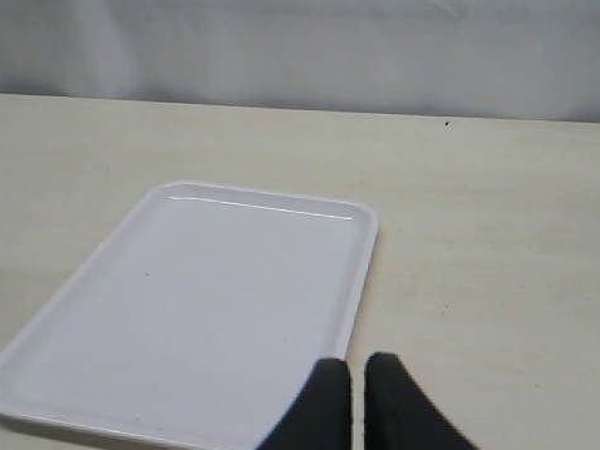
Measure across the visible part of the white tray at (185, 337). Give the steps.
True size ≈ 19.6 cm
Edges: (61, 290), (348, 340)
Size in the image = sqrt((348 - 61)^2 + (340 - 290)^2) = 291 px
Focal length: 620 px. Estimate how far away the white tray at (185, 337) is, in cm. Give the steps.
Distance from the camera = focal length * true size / size in the image = 620 * 19.6 / 291 = 41.8 cm
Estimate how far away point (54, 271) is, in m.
0.444
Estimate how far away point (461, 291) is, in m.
0.436
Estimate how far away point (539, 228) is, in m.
0.506
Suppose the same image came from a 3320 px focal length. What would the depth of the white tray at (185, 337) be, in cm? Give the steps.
Distance from the camera = focal length * true size / size in the image = 3320 * 19.6 / 291 = 223.6 cm
